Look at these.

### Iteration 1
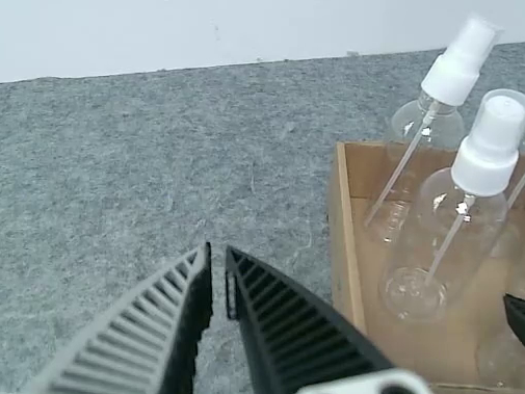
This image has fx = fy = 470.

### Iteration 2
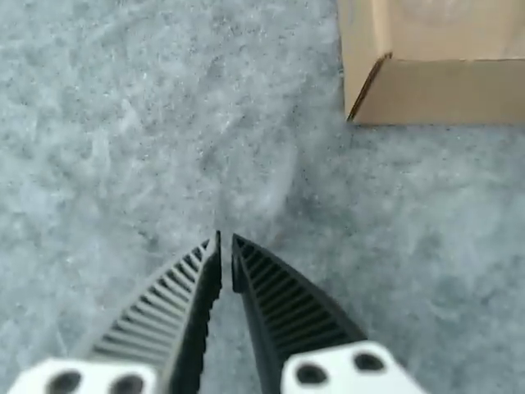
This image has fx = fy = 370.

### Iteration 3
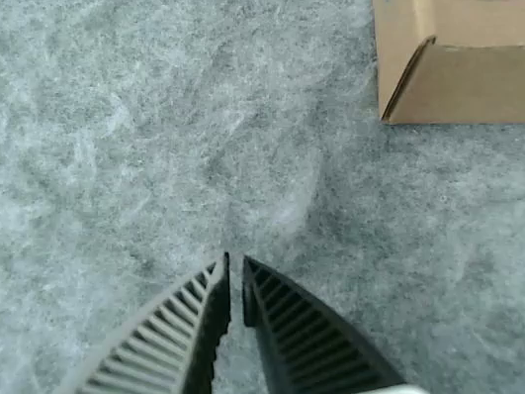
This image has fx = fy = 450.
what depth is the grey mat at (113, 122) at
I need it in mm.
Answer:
168
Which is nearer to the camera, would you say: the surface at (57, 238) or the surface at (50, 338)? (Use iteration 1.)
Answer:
surface at (50, 338)
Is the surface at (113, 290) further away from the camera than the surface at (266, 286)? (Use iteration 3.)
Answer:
Yes
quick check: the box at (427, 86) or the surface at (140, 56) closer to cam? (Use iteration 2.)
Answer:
box at (427, 86)
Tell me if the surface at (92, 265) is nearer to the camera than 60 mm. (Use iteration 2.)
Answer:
No
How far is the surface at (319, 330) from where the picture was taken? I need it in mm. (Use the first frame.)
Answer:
99
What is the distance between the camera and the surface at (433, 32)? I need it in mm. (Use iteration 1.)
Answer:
550
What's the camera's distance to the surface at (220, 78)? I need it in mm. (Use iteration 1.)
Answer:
509
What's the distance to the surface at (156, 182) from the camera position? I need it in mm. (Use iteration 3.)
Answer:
159
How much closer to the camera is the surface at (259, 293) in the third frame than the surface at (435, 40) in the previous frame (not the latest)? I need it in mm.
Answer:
48
